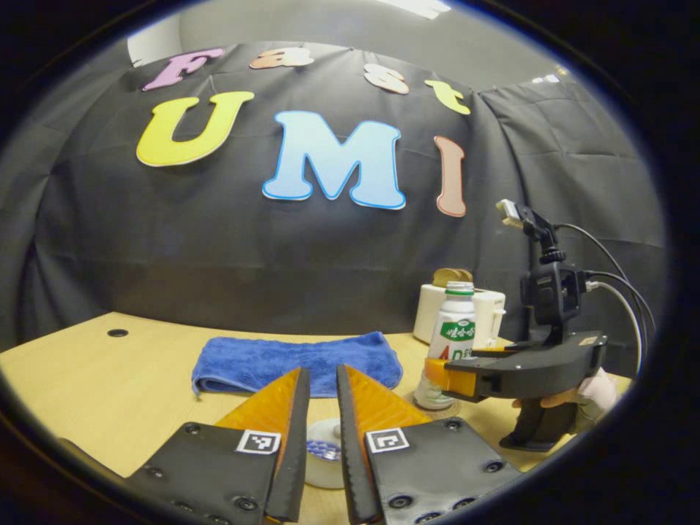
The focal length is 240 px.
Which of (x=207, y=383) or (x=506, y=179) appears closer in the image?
(x=207, y=383)

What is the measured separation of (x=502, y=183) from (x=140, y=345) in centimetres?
123.5

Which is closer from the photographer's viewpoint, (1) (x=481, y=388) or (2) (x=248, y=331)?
(1) (x=481, y=388)

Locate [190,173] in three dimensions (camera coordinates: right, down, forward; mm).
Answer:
(-401, -267, 465)

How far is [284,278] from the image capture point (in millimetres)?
559

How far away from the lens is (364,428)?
0.228 feet

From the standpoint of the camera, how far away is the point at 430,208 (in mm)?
661

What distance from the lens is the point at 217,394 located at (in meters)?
0.242

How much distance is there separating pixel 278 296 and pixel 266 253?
124 mm

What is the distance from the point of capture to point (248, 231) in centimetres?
52.6

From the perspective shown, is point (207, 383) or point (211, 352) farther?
point (211, 352)

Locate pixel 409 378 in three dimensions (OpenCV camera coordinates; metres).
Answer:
(0.113, 0.232, 0.367)

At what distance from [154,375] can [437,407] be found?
421mm

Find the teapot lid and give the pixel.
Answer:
(325, 450)

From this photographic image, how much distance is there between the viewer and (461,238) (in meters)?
0.698

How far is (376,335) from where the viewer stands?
0.464 metres

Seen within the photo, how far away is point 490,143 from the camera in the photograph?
0.722m

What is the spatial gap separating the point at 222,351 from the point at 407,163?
0.710 meters
